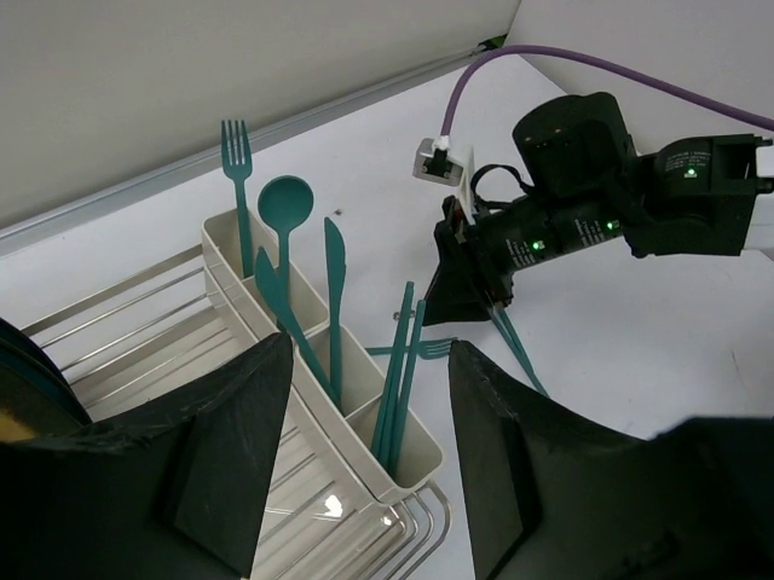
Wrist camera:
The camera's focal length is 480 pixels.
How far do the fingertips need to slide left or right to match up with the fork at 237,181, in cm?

Left 12 cm

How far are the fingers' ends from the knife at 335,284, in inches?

7 in

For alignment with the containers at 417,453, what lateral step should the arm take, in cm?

Right 3 cm

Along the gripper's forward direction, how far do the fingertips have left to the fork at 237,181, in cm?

23 cm

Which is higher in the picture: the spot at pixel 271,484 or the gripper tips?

The gripper tips

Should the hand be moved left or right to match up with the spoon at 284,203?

Left

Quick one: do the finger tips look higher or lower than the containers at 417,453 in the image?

Higher

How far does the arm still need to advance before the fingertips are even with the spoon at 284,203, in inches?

8 in

